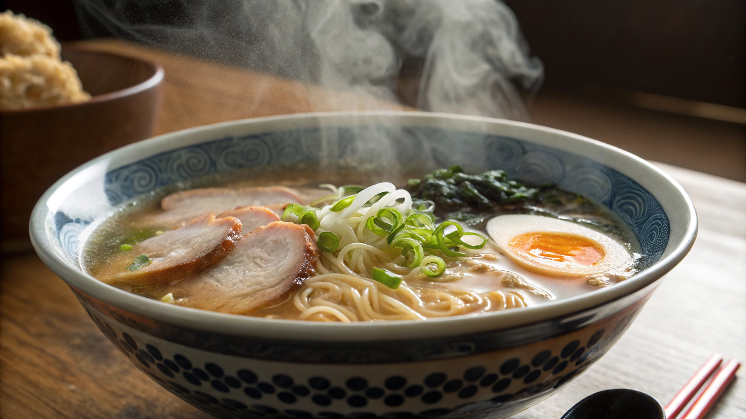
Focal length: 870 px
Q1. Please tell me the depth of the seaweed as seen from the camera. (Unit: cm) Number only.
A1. 36.8

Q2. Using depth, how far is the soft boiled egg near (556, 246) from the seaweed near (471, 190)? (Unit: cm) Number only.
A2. 5.2

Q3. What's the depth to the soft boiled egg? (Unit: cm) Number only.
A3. 33.0

